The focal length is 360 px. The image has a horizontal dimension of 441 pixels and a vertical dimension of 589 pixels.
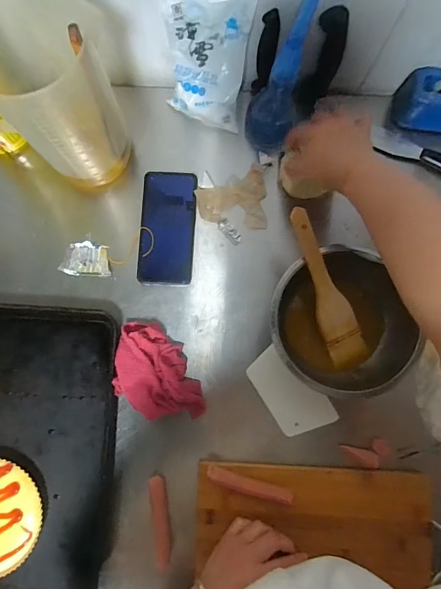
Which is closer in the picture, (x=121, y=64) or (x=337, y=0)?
(x=337, y=0)

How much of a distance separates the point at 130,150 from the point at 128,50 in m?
0.13

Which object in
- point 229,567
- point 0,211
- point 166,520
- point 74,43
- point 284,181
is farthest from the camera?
point 0,211

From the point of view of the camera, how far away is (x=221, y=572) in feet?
1.32

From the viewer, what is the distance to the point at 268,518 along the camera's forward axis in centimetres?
44.2

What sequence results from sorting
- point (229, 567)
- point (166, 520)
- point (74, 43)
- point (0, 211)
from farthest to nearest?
point (0, 211)
point (166, 520)
point (229, 567)
point (74, 43)

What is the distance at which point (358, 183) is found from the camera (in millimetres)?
393

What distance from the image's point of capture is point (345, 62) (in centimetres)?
51.7

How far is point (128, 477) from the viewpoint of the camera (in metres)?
0.48

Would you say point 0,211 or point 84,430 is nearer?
point 84,430

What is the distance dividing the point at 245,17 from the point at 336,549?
0.64 meters

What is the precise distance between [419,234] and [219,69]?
13.22 inches

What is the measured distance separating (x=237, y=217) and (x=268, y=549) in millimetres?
433

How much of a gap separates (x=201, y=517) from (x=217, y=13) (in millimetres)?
627

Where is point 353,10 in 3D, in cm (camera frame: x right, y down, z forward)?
(16.1, -34.4, 46.6)

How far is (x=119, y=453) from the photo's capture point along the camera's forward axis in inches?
18.73

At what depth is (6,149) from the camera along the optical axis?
0.52 m

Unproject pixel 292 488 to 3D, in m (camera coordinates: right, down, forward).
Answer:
(0.093, 0.252, 0.448)

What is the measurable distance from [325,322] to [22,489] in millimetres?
452

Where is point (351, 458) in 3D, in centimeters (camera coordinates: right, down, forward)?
(17.0, 21.4, 45.5)

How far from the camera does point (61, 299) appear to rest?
0.52 meters

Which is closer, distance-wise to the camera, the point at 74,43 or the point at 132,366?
the point at 74,43

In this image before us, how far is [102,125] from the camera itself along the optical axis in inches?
16.93
